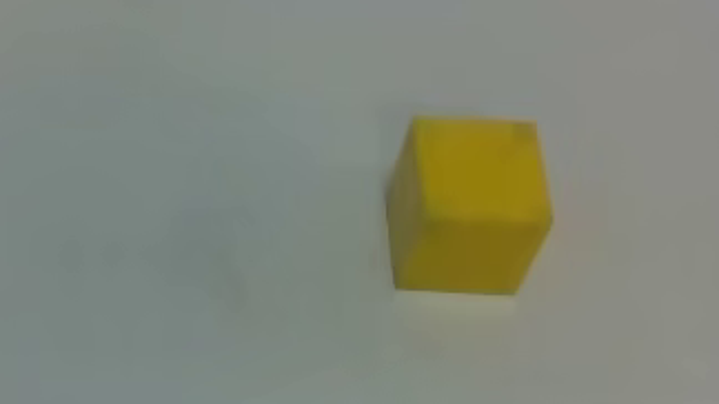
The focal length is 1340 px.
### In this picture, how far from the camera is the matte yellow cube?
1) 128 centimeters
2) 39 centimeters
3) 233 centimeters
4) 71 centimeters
2

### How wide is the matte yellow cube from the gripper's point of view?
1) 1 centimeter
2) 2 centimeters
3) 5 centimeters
3

